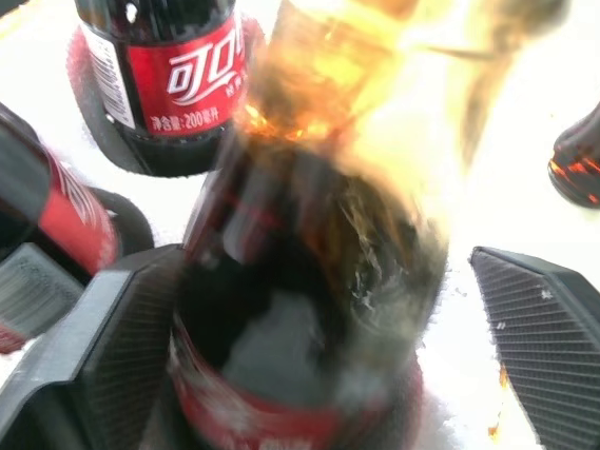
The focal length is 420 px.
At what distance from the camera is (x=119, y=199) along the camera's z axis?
0.442ft

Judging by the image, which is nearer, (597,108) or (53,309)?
(53,309)

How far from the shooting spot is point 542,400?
2.87 inches

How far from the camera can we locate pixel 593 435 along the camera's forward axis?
0.202ft

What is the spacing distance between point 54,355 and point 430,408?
0.286ft

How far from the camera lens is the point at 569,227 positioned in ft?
0.749

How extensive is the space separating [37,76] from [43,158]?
0.064m

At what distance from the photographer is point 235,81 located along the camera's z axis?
13.1 centimetres

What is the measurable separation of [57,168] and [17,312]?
33mm

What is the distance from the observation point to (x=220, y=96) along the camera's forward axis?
0.427 feet

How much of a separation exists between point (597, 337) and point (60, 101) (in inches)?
6.14

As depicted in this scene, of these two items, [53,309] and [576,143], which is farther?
[576,143]

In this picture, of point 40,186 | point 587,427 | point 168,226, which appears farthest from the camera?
point 168,226

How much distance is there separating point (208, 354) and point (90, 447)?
2.8 cm

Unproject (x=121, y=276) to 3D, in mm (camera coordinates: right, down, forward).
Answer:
(-32, 9, 73)

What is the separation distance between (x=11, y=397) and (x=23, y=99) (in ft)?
0.386

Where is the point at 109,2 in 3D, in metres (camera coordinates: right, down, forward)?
(-0.050, -0.058, 0.106)

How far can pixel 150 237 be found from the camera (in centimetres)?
13.3

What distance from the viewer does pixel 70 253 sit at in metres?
0.094

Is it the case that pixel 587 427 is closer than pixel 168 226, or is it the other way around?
pixel 587 427

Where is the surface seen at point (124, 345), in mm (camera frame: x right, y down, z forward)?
(-28, 20, 67)

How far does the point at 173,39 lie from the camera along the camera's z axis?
11.3cm

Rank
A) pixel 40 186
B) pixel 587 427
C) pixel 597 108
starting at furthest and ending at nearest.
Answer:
pixel 597 108 > pixel 40 186 > pixel 587 427
